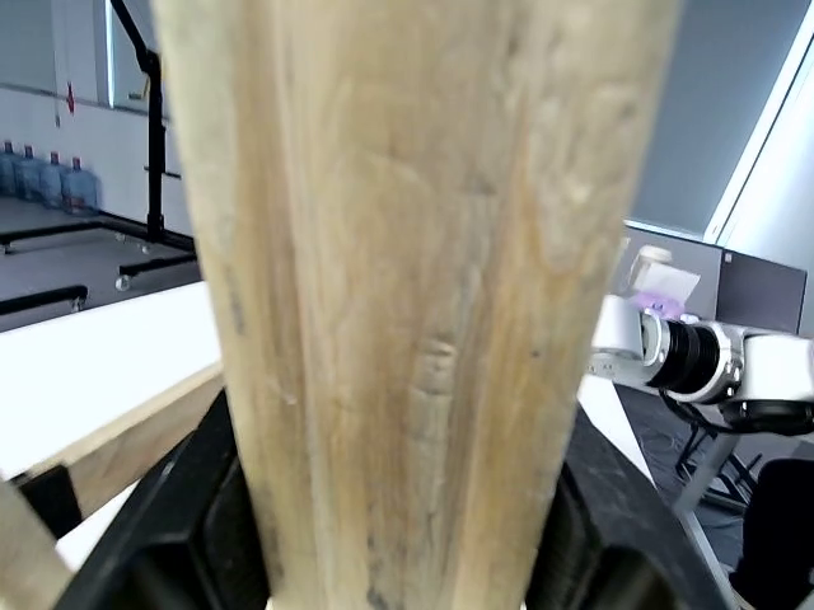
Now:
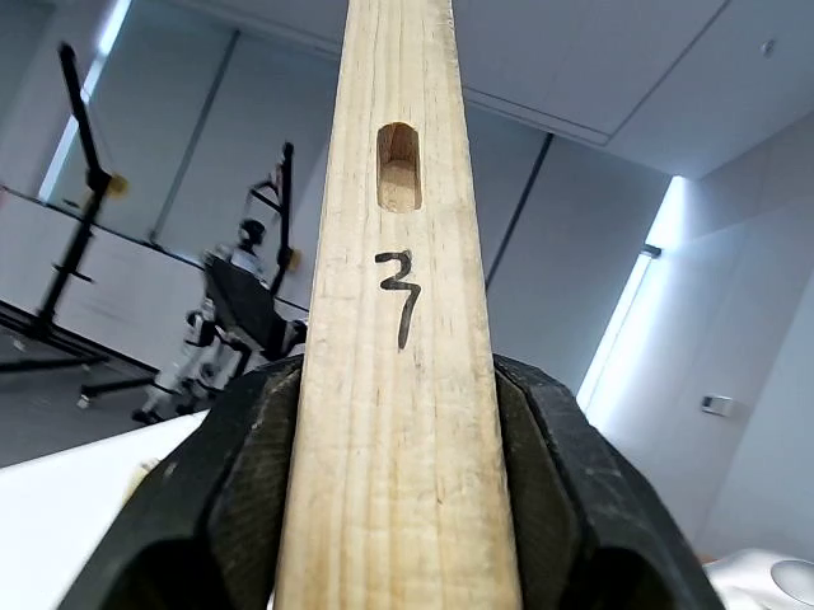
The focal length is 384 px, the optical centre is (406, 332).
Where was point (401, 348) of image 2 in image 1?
moved
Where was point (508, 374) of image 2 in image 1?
on the gripper
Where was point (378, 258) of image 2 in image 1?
moved
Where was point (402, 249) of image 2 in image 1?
moved
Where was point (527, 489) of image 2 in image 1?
on the gripper
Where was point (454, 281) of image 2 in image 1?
moved
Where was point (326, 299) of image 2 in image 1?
moved
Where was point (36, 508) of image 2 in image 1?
[165, 320]
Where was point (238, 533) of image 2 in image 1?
on the gripper
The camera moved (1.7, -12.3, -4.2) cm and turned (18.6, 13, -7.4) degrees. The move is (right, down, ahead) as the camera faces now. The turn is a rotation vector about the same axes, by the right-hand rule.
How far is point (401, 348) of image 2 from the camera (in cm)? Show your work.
Same point in image 1: it moved, so can't triangulate
Depth ≈ 7.8 cm
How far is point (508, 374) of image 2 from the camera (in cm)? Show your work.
Same point in image 1: it moves with the camera, so can't triangulate
Depth ≈ 7.9 cm
